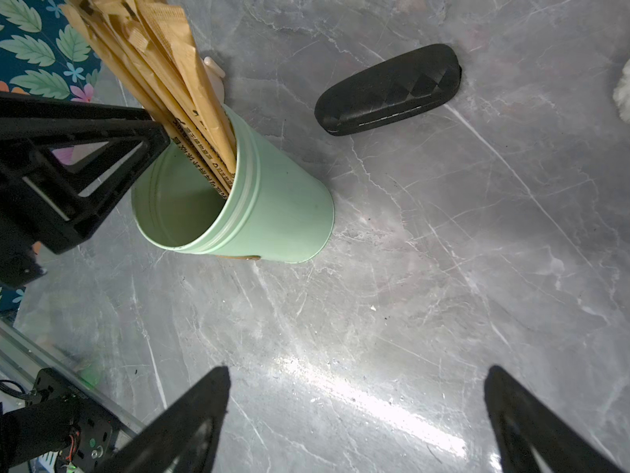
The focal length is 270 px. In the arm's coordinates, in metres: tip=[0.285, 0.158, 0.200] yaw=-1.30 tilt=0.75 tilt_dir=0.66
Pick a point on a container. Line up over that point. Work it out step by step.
Container: at (272, 220)
Spot straight below the gripper: (410, 326)
Error right in the picture ≈ -0.093 m
Error up in the picture ≈ 0.082 m
Picture right, in the arm's axes = (cos(yaw), sin(yaw)) = (cos(-1.30), sin(-1.30)) = (0.267, -0.964)
Picture up, in the arm's axes = (-sin(yaw), cos(yaw)) = (0.964, 0.267)
Move = error right × picture right + error up × picture up = -0.093 × (0.267, -0.964) + 0.082 × (0.964, 0.267) = (0.054, 0.112) m
Goal = tip + move = (0.285, 0.158) + (0.054, 0.112) = (0.339, 0.270) m
Length of the move = √(0.054² + 0.112²) = 0.124 m
Lined up already (within 0.02 m)? 0.124 ≥ 0.02, so no
